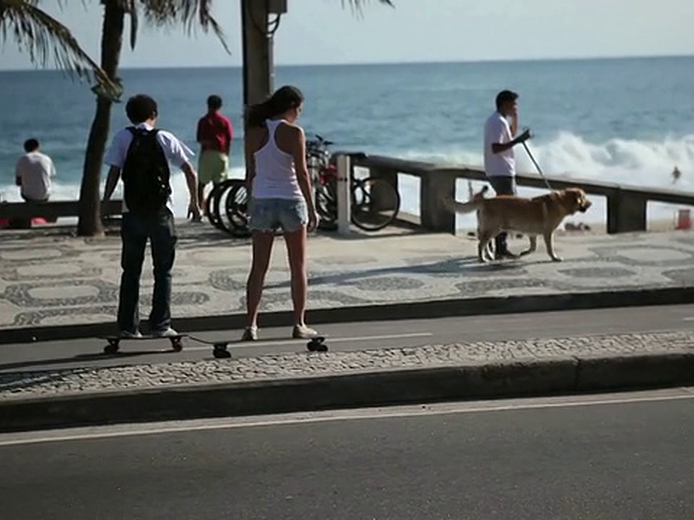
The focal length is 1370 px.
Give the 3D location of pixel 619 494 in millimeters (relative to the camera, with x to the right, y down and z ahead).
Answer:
(1259, 1086, 6340)

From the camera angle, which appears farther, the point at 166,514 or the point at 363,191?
the point at 363,191

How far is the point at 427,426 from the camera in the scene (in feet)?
25.2

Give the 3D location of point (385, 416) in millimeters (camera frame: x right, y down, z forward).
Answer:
(223, 912, 7973)

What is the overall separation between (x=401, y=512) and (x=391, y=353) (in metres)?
2.96

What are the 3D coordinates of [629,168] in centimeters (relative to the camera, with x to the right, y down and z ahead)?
(1241, -403, 6022)

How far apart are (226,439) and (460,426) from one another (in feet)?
4.29

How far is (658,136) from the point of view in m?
69.1

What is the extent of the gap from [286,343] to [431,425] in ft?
8.73

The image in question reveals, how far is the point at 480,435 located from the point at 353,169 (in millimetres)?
11265

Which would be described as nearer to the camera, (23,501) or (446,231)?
(23,501)

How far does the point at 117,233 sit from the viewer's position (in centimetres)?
1878

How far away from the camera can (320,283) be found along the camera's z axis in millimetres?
12992

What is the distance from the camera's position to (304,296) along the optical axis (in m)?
9.96

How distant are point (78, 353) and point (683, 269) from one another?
6.19 meters

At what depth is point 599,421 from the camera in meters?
7.74

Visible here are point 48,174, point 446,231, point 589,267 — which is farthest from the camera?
point 48,174

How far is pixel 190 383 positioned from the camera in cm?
822

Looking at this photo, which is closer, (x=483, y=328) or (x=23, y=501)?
(x=23, y=501)

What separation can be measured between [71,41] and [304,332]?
6990 millimetres

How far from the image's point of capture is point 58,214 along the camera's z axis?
64.3ft

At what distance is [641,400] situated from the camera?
27.1ft

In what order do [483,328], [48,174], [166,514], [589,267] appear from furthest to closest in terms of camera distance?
[48,174], [589,267], [483,328], [166,514]
